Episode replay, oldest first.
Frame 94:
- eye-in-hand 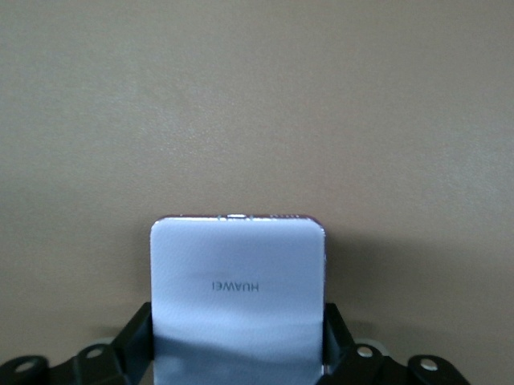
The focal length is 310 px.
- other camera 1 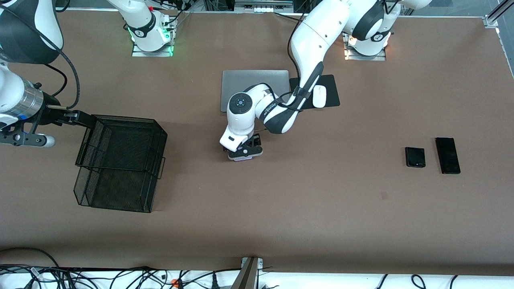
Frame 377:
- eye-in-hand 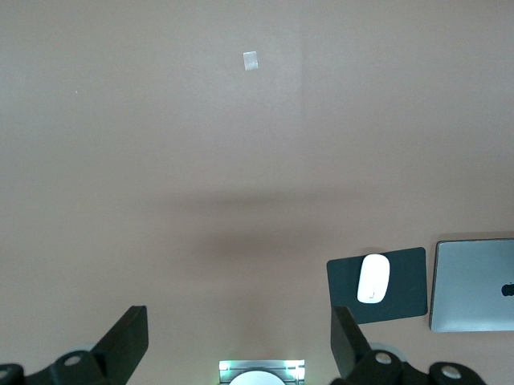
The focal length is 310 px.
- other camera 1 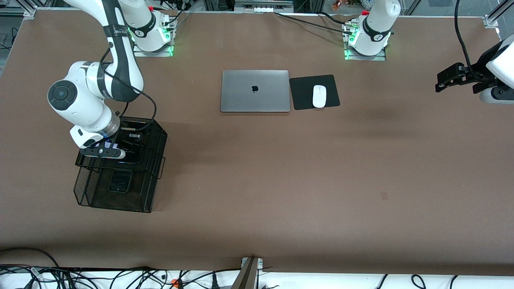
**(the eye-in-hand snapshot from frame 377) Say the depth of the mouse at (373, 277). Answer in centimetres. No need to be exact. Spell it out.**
sixty-four centimetres

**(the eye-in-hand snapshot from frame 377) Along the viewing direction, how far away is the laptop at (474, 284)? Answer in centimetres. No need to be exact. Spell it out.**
sixty-five centimetres

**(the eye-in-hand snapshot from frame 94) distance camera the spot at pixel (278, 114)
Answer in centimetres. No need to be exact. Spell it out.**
fourteen centimetres

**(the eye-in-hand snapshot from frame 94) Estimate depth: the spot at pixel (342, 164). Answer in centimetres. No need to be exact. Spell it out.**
fifteen centimetres

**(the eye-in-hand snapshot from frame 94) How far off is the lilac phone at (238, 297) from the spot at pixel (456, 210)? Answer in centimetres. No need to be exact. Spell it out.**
eleven centimetres

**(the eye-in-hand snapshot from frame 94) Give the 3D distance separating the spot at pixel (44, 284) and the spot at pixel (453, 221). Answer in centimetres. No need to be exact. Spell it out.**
twenty centimetres

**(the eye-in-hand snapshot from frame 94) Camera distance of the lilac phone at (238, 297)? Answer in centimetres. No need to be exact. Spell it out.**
thirteen centimetres

